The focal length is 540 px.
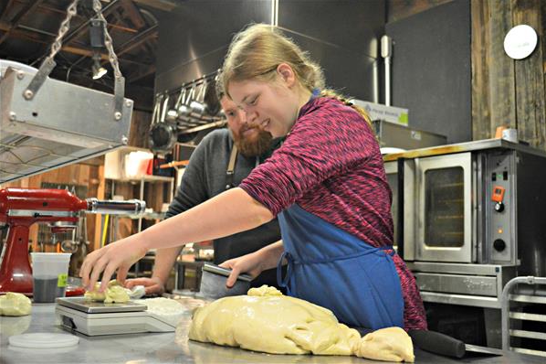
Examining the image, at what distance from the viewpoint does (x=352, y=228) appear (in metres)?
1.29

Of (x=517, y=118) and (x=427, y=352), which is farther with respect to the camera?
(x=517, y=118)

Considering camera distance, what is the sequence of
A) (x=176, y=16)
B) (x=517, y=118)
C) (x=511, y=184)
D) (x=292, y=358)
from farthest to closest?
(x=176, y=16)
(x=517, y=118)
(x=511, y=184)
(x=292, y=358)

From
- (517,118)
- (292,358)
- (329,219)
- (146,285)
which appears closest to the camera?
(292,358)

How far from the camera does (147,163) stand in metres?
6.52

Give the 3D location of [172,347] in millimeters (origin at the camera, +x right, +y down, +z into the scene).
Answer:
(-194, 319, 1039)

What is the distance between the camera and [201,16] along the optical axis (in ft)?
16.8

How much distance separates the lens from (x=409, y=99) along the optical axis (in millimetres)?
4386

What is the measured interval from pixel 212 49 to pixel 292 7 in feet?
3.24

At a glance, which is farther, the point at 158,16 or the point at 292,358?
the point at 158,16

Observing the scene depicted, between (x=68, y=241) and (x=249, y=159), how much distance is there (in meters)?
0.82

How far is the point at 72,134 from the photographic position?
0.98 metres

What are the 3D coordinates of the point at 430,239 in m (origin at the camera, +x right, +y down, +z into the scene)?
(0.90, 0.33, 3.09)

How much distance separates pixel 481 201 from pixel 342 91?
1.84m

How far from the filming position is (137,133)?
28.5ft

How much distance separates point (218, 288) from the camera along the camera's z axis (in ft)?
5.08

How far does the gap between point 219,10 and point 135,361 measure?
4386 millimetres

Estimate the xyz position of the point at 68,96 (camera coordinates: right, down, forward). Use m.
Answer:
(-0.36, -0.15, 0.94)

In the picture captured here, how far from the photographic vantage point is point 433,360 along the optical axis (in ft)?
3.21

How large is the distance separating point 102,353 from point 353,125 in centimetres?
71

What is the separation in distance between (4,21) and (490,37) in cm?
531

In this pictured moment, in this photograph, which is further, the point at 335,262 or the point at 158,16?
the point at 158,16

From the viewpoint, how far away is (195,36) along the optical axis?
17.0 ft
